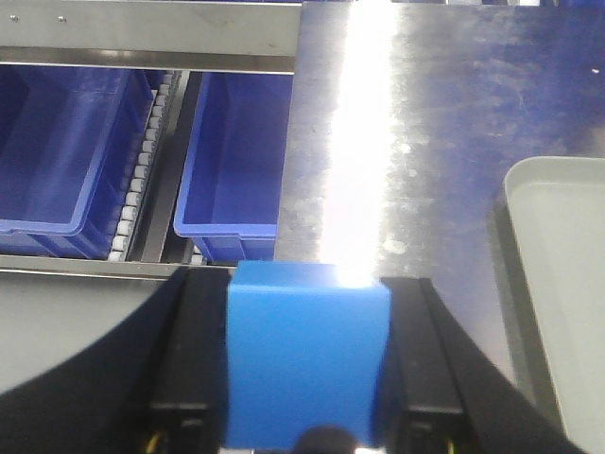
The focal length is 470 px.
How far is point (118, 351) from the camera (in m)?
0.081
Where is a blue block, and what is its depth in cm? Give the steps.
Pixel: (307, 333)
Edges: (305, 430), (310, 264)
Span in the image = √((310 - 305)² + (430 - 264)²) = 166 px
Real span ≈ 3.4 cm
Depth = focal length · real span / span in the image = 470 · 3.4 / 166 = 9.6 cm
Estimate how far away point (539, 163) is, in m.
0.314
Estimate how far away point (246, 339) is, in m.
0.093
